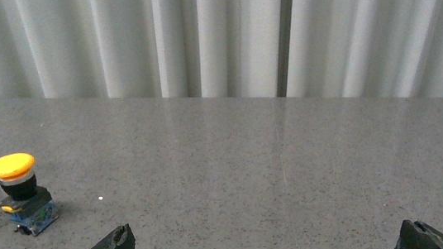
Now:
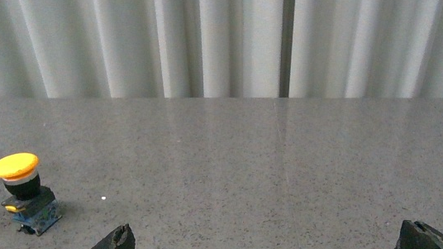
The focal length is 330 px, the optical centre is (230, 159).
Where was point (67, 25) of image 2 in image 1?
[64, 25]
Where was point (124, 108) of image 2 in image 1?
[122, 108]
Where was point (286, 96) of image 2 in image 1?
[284, 95]
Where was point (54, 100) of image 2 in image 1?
[51, 100]
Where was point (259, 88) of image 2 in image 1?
[257, 87]
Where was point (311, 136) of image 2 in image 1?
[308, 135]
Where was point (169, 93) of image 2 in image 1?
[167, 92]
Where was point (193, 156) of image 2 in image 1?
[191, 156]
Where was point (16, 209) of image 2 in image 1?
[12, 210]
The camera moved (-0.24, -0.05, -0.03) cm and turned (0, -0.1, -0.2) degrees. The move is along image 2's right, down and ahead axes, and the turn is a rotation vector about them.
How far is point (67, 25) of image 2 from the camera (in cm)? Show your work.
Same point in image 1: (64, 25)
Lens distortion: small
Without the rotation = (64, 25) rotated by (0, 0.1, 0.2) degrees = (65, 25)
Disparity in x = 65 - 67 = -2 px, too small to triangulate
Estimated depth ≈ 65.7 cm
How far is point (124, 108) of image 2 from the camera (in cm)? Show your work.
Same point in image 1: (122, 108)
Lens distortion: small
Without the rotation = (122, 108) rotated by (0, 0.1, 0.2) degrees = (123, 108)
Disparity in x = 123 - 124 = -1 px, too small to triangulate
Estimated depth ≈ 63.2 cm
